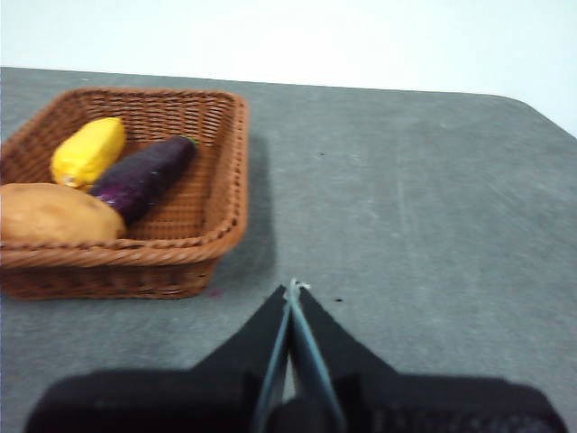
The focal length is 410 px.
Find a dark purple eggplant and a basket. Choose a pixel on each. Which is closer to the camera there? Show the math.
Dark purple eggplant: at (129, 187), depth ≈ 31.0 cm
Basket: at (171, 250), depth ≈ 23.1 cm
Depths: 23.1 < 31.0
Closer to the camera: basket
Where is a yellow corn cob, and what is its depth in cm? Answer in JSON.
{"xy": [95, 146], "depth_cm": 35.6}
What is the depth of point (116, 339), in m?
0.251
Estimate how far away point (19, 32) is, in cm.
64.7
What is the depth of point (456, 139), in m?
0.556
